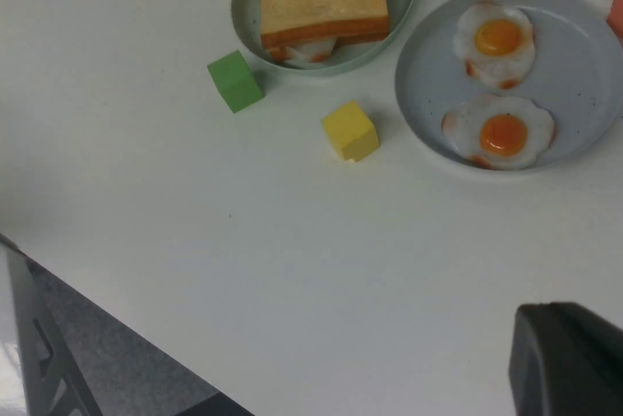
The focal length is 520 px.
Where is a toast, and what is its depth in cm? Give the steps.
Pixel: (298, 21)
Endpoints: (261, 25), (389, 25)
Size in pixels = 389 - 261 = 128 px
Physical size ≈ 11.8 cm
Distance = focal length * physical size / size in pixels = 520 * 11.8 / 128 = 47.9 cm
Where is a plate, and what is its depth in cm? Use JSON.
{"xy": [573, 84], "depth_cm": 45.2}
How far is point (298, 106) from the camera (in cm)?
50.3
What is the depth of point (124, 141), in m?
0.531
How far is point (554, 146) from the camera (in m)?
0.433
